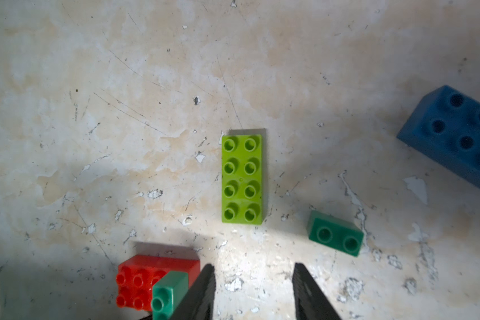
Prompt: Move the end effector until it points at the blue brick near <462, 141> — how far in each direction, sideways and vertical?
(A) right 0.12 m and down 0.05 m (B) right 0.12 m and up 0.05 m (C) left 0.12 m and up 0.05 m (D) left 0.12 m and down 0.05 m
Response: B

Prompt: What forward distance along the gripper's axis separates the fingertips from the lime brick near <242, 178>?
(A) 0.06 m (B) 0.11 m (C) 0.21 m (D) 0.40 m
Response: A

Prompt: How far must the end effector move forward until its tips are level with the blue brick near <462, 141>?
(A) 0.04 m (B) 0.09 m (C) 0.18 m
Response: A

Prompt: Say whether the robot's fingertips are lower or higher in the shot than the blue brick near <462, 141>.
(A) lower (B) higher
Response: A

